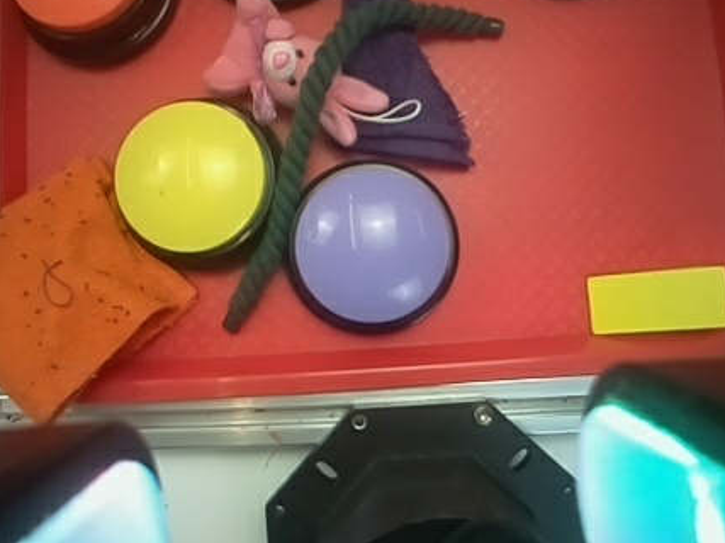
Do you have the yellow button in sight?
Yes.

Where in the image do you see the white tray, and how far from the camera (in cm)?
There isn't a white tray in this view.

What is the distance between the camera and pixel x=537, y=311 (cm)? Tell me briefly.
The depth at pixel x=537, y=311 is 28.7 cm.

